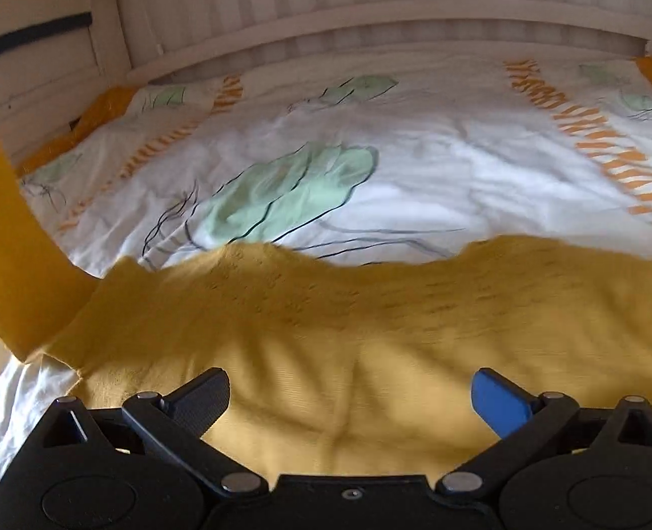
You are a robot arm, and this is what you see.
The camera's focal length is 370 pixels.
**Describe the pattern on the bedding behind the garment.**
It has leaf-like shapes with dark line drawings and bands of short stripes on a pale background.

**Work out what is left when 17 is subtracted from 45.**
Subtracting 17 from 45 leaves 28.

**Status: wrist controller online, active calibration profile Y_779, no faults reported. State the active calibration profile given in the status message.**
The active calibration profile is Y_779.

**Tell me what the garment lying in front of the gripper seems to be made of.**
It seems to be made of a fine knitted fabric.

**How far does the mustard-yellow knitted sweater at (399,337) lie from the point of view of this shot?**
around 0.202m

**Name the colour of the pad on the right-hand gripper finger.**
Blue

